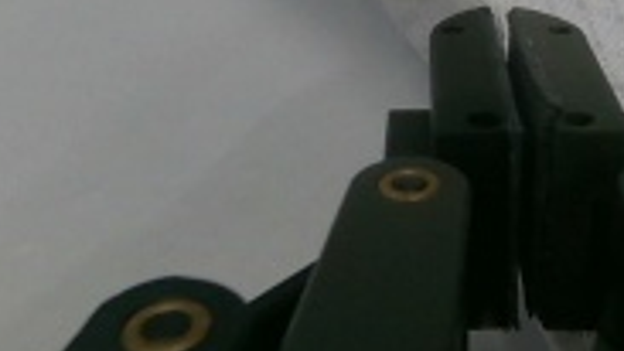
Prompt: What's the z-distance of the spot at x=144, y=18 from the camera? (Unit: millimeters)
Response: 135

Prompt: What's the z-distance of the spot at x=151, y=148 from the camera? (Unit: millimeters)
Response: 128

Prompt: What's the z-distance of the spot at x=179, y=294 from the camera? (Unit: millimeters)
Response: 69

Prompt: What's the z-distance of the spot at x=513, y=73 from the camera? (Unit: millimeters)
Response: 97

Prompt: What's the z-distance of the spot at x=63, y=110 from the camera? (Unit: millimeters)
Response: 132

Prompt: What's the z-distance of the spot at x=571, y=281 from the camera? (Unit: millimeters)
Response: 82

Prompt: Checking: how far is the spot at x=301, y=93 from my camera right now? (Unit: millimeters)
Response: 127

